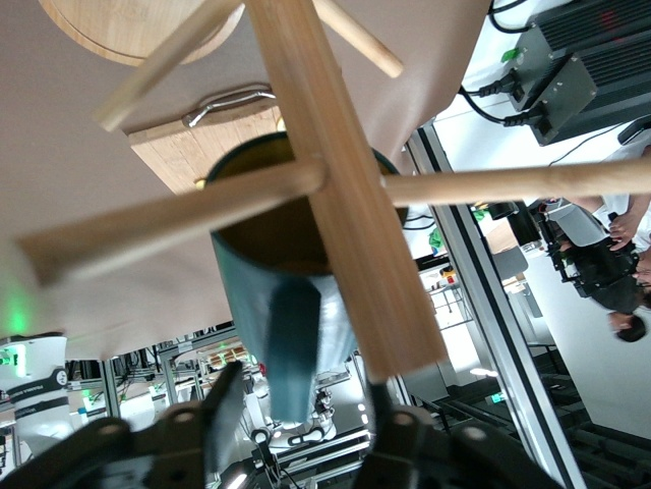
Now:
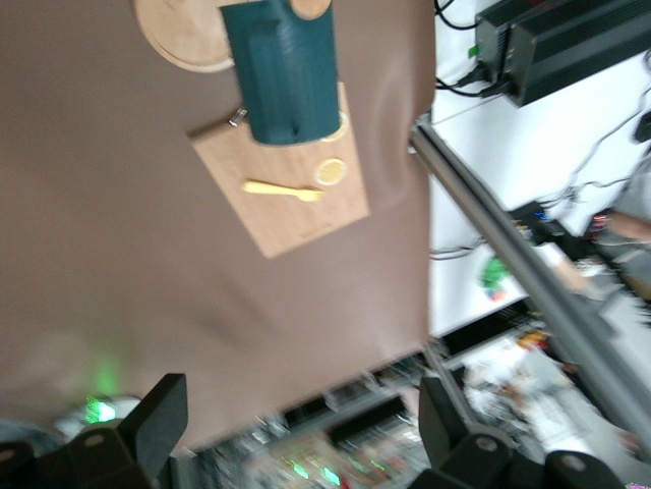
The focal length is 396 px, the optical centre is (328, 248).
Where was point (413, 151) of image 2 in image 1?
[405, 150]
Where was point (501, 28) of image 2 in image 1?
[559, 53]
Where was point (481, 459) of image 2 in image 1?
on the gripper
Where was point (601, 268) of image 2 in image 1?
[544, 253]
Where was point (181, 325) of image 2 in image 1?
[109, 284]
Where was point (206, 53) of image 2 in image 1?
[157, 44]
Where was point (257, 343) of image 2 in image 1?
[195, 289]
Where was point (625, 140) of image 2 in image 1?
[610, 138]
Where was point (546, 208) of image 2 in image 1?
hidden
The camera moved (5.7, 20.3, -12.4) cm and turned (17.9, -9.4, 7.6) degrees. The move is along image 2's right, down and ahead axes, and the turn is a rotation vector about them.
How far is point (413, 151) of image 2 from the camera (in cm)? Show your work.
Same point in image 1: (405, 150)
Lens distortion: small
Corrected for the turn = (405, 150) rotated by (-17.9, 9.4, -7.6) degrees = (466, 260)
Shift in y = 260 - 151 = 109 px
Pixels from centre = 260 - 248 = 12 px
Depth = (focal length · move down - pixels from centre · move ahead) / shift = (396 · 20.3 - 12 · (-12.4)) / 109 = (8038.8 - (-148.8)) / 109 = 8187.6 / 109 = 75.1 cm
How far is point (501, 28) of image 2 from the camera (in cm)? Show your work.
Same point in image 1: (559, 53)
Lens distortion: small
Corrected for the turn = (559, 53) rotated by (-17.9, 9.4, -7.6) degrees = (602, 146)
Shift in y = 146 - 28 = 118 px
Pixels from centre = 146 - 248 = -102 px
Depth = (focal length · move down - pixels from centre · move ahead) / shift = (396 · 20.3 - (-102) · (-12.4)) / 118 = (8038.8 - 1264.8) / 118 = 6774 / 118 = 57.4 cm
